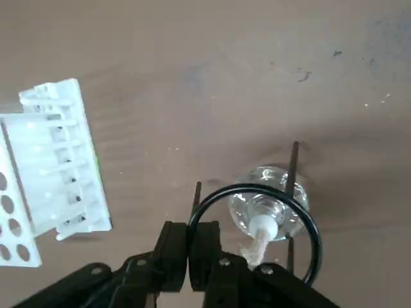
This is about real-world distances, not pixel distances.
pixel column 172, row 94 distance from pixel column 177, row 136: 5 cm
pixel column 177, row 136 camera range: 31 cm
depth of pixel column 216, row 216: 31 cm
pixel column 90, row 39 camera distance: 32 cm
